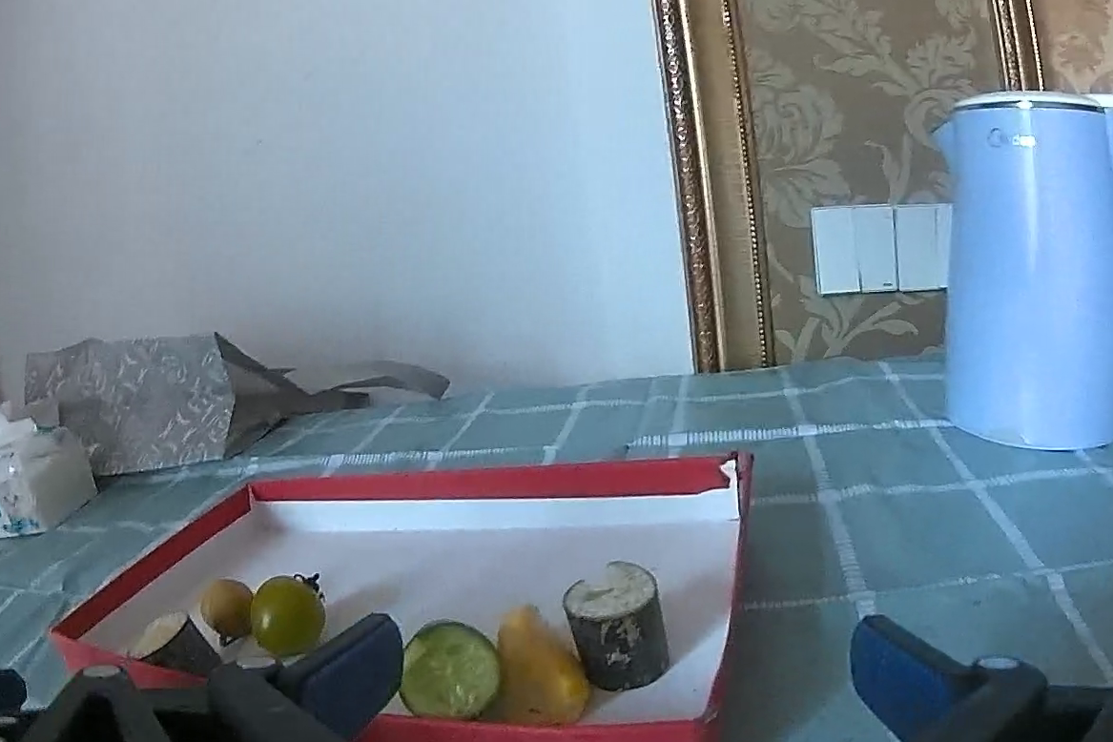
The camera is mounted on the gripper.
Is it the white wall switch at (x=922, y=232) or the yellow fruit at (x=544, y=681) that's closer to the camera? It looks like the yellow fruit is nearer.
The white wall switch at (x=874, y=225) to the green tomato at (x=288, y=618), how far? Close to 64.0cm.
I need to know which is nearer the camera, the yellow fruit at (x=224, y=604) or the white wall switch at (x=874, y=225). The yellow fruit is closer to the camera.
